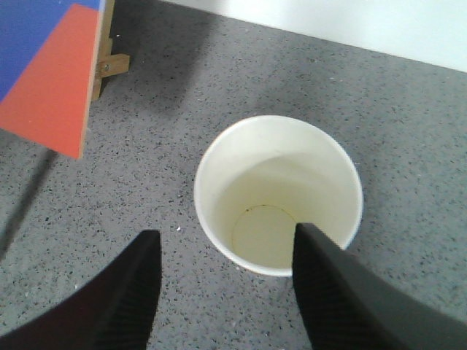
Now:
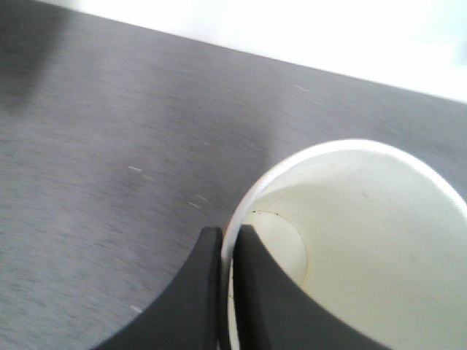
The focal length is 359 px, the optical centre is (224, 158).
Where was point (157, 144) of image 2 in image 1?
hidden
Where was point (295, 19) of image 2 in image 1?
out of view
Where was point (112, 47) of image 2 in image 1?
[257, 51]
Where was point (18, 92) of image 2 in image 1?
[168, 97]
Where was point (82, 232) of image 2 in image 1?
hidden
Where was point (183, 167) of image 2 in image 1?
hidden
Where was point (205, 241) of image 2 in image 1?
on the gripper
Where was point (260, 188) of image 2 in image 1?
moved
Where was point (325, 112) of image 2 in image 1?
out of view
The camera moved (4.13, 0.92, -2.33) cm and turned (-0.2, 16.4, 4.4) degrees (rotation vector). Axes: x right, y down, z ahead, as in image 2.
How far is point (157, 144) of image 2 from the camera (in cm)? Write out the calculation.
Same point in image 1: hidden, so can't triangulate
Depth ≈ 37.4 cm
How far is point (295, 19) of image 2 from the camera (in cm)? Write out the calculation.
Same point in image 1: out of view, so can't triangulate
Depth ≈ 42.0 cm
